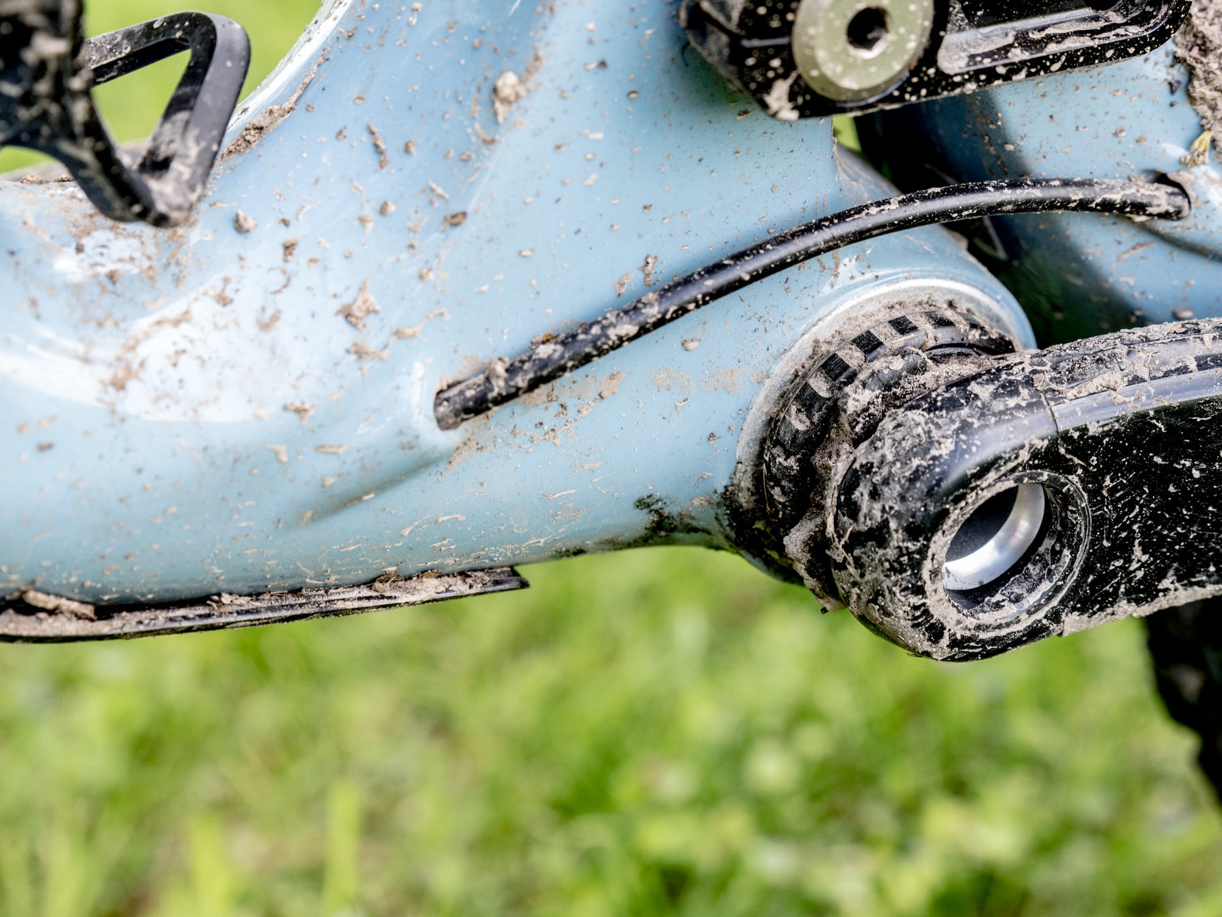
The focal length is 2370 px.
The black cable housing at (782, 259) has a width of 0.5 centimeters.
